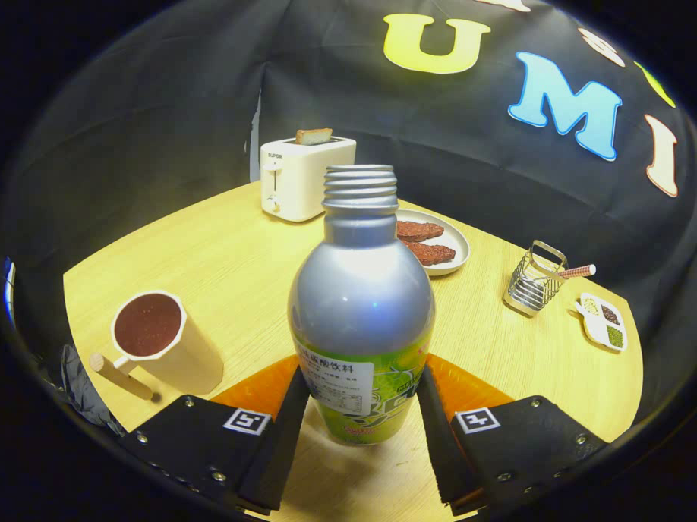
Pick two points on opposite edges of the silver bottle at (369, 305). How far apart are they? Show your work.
Physical size: about 5.6 cm
Opposite edges: (289, 305), (434, 305)
Apparent size = 434 - 289 = 145 px
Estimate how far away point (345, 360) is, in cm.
8.5
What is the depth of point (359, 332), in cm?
8.0
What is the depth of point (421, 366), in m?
0.106
